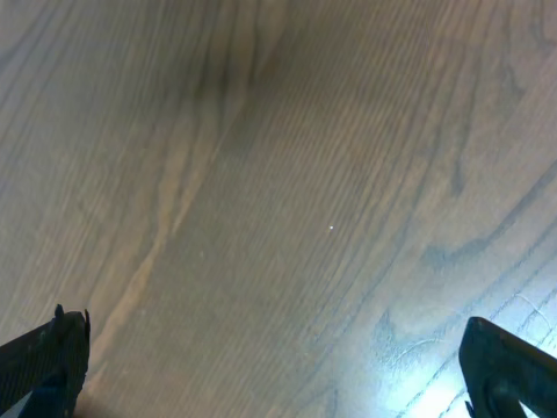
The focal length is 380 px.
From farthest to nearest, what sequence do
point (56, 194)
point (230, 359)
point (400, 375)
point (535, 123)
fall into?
1. point (56, 194)
2. point (230, 359)
3. point (400, 375)
4. point (535, 123)

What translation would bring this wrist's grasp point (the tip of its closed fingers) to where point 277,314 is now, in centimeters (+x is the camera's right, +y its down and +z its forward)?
(0.1, 5.1, 21.3)

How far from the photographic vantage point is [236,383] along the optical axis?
31.9 cm

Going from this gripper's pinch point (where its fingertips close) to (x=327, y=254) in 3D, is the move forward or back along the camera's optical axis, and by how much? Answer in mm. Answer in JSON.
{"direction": "forward", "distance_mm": 201}

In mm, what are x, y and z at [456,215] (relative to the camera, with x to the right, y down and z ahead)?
(128, 5, 270)

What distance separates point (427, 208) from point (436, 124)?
0.061 meters

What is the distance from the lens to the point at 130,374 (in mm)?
347

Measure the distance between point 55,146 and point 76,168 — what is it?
1.34 inches

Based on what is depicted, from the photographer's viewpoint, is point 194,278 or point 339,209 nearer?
point 339,209

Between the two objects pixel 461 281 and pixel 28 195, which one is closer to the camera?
pixel 461 281

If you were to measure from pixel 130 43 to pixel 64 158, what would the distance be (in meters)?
0.128

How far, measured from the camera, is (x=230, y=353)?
12.59 inches

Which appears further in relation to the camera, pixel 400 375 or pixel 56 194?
pixel 56 194

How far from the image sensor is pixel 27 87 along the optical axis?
0.373 meters

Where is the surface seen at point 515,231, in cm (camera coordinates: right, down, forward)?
(16.4, 1.6, 26.1)

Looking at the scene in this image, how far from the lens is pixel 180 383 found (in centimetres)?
33.3

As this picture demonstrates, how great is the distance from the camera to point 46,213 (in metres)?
0.370

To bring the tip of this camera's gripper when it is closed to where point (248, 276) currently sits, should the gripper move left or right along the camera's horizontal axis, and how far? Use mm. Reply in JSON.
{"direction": "left", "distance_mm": 23}

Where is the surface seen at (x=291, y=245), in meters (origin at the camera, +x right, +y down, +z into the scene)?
(0.011, 0.029, 0.303)

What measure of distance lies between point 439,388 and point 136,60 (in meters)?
0.368

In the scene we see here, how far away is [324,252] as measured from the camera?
297 mm

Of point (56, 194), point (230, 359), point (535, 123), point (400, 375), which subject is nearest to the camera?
point (535, 123)

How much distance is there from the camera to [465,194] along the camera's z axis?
0.268 meters

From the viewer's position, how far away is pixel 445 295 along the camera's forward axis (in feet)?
0.899

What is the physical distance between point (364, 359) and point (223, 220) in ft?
0.518

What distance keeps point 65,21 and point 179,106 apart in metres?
0.155

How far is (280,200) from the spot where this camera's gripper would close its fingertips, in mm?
214
